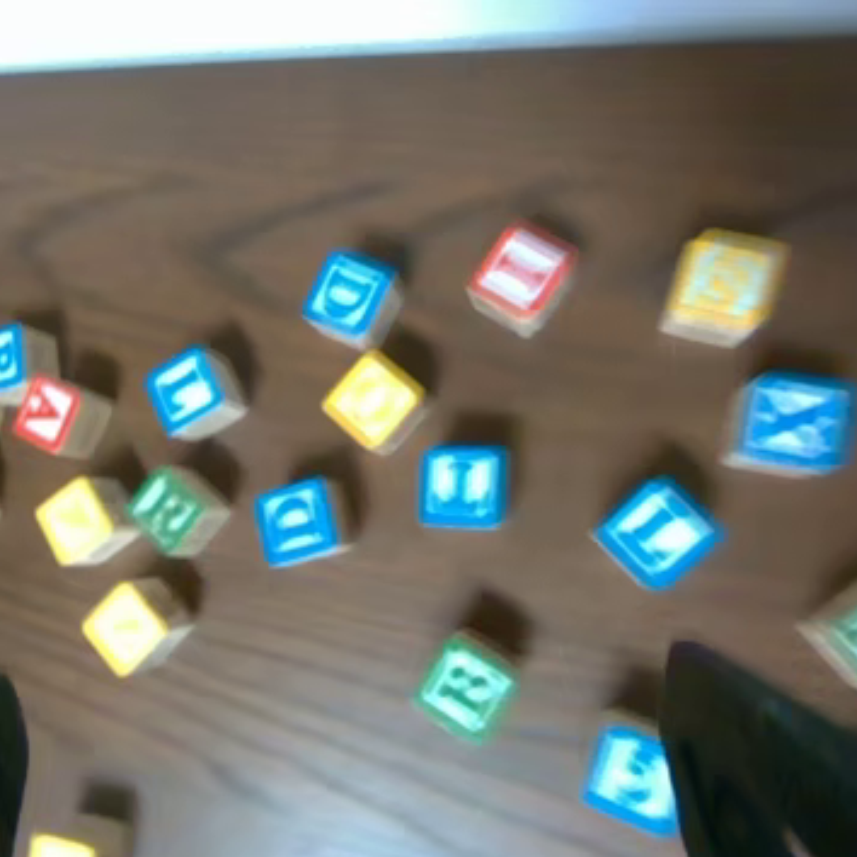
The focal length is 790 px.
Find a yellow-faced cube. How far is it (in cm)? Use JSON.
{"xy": [371, 403], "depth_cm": 32.2}
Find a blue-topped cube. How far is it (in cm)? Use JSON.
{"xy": [657, 533], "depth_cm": 28.3}
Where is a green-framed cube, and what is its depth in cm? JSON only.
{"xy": [468, 681], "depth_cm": 29.8}
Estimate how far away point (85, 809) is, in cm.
37.2
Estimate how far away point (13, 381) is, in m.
0.377
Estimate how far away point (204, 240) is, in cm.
38.9
